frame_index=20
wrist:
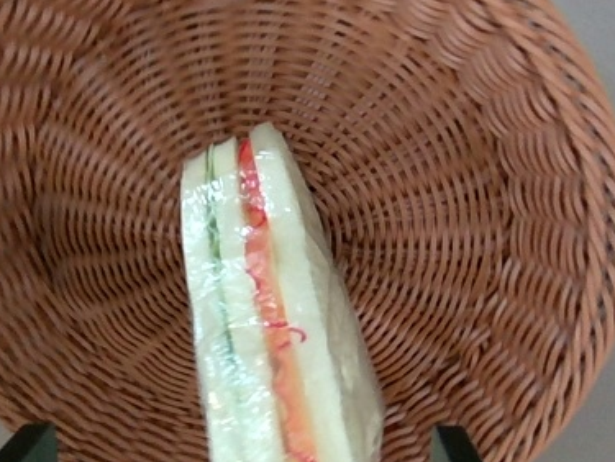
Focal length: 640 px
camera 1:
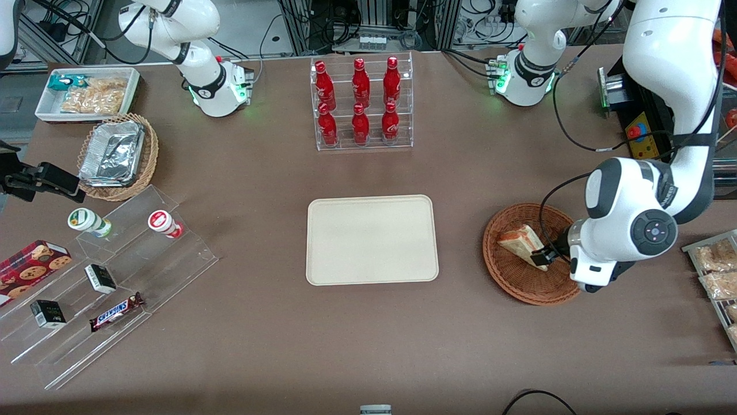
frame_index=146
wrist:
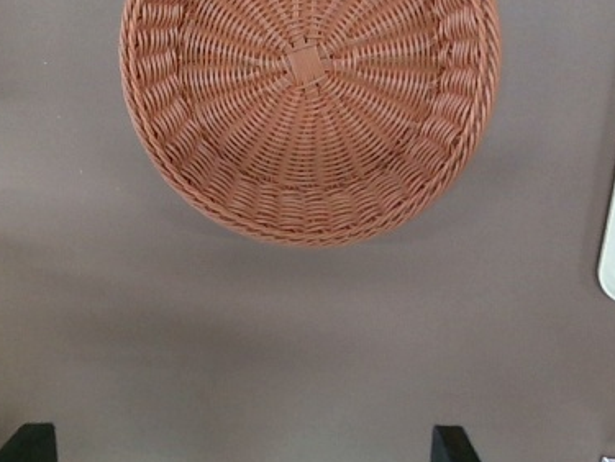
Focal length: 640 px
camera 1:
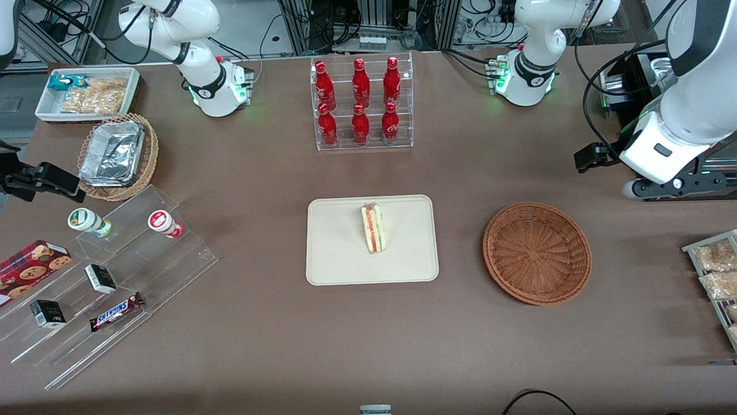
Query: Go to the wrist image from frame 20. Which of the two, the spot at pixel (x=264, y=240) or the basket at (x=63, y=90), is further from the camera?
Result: the basket at (x=63, y=90)
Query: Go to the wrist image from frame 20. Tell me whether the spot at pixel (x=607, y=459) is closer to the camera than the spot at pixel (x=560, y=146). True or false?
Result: false
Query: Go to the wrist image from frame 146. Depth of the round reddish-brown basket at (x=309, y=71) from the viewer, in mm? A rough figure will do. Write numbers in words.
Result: five hundred twenty-nine millimetres
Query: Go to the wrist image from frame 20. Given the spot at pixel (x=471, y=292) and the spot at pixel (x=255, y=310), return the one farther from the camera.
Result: the spot at pixel (x=471, y=292)
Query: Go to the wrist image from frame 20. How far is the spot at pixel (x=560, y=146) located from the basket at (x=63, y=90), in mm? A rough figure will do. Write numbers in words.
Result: two hundred eight millimetres
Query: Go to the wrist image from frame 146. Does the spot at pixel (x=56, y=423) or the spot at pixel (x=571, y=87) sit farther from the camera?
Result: the spot at pixel (x=56, y=423)
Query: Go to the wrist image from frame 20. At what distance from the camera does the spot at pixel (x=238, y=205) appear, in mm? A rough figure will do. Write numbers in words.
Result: two hundred thirty-nine millimetres
